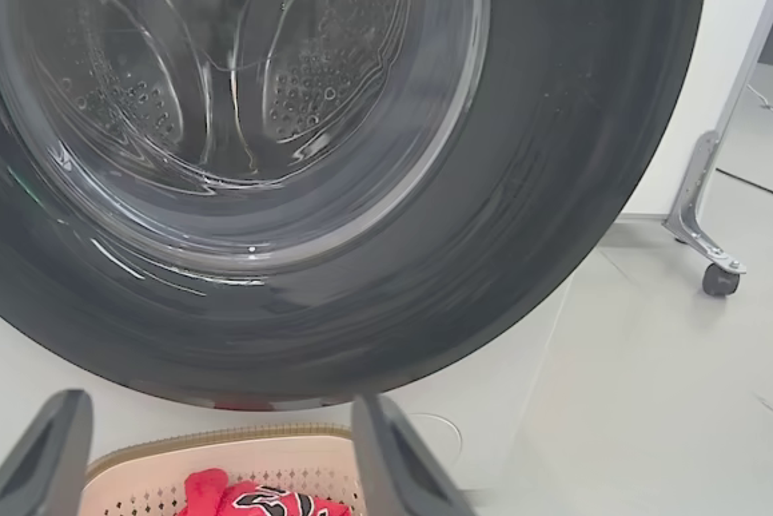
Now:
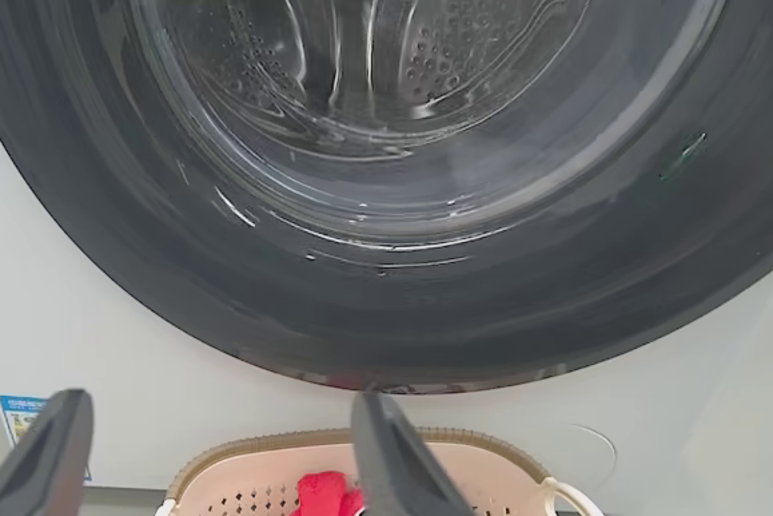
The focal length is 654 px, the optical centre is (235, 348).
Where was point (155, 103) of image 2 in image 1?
[29, 156]
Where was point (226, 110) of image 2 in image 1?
[93, 159]
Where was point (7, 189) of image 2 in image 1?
out of view
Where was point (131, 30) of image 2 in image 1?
[3, 94]
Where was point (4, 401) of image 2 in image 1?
out of view
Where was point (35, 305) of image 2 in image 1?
out of view
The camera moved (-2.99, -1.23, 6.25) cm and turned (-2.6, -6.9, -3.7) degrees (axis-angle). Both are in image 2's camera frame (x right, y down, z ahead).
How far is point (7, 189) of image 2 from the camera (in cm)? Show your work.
Match in image 1: out of view, so can't triangulate
Depth ≈ 44.4 cm
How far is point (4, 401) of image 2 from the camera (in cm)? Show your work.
Match in image 1: out of view, so can't triangulate
Depth ≈ 56.6 cm
